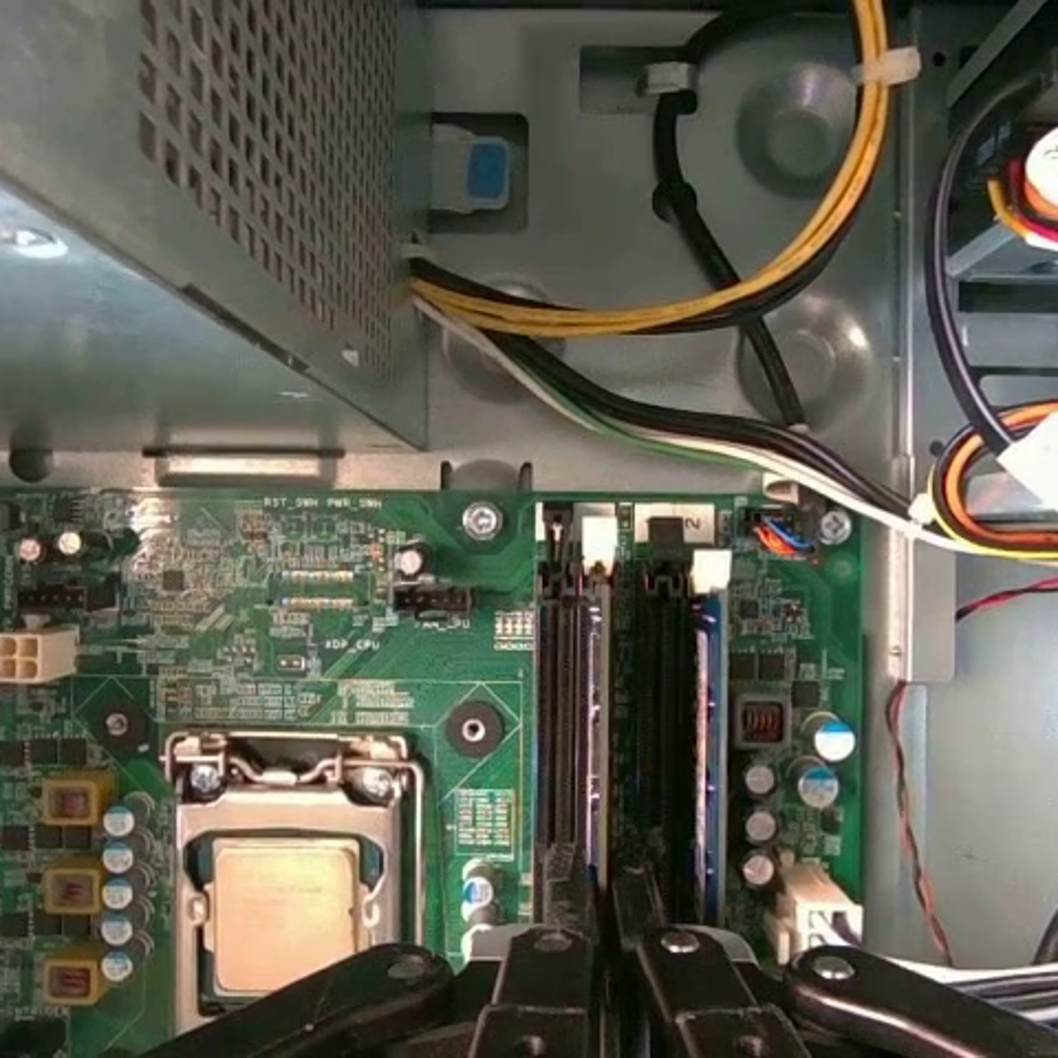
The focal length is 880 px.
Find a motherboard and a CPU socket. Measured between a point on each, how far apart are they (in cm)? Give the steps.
Motherboard: pixel (186, 748), depth ≈ 17.9 cm
CPU socket: pixel (298, 827), depth ≈ 17.7 cm
Gap in the image plane ≈ 2.8 cm
Depth gap = 17.9 - 17.7 = 0.2 cm
Total distance = sqrt(gap in the image plane^2 + depth gap^2) = sqrt(2.8^2 + 0.2^2) = 2.8 cm
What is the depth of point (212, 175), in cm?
7.2
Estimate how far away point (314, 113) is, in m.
0.10
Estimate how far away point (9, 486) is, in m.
0.18
